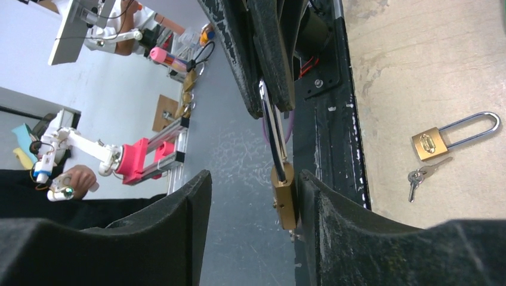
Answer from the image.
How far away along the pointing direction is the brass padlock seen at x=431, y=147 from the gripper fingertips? I'd say 8.7 centimeters.
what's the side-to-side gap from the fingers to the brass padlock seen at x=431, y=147 Maybe 18.4 centimeters to the right.
